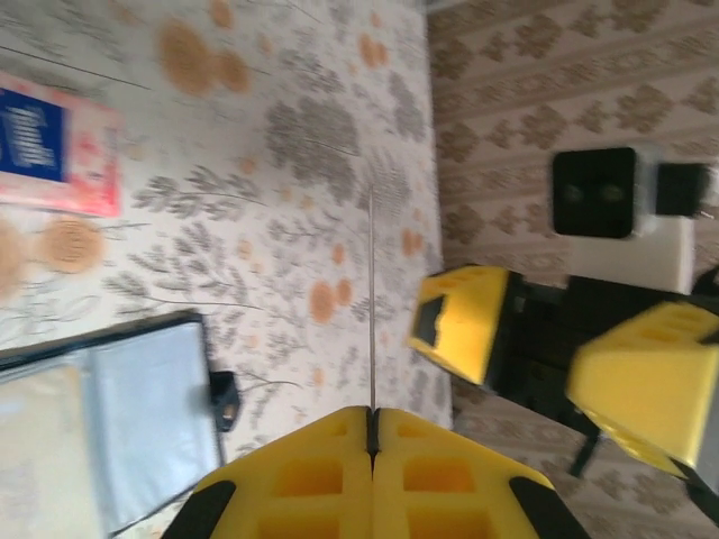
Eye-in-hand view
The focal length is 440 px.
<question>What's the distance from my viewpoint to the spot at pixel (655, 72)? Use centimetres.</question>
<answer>59.9 cm</answer>
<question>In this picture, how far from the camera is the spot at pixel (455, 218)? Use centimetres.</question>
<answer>75.5 cm</answer>
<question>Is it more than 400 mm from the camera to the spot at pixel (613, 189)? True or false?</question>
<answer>false</answer>
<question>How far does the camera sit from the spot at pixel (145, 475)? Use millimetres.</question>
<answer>232 mm</answer>
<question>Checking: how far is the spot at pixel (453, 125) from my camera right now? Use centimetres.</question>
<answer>75.0 cm</answer>
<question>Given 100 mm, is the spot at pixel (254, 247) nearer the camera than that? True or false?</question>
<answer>false</answer>
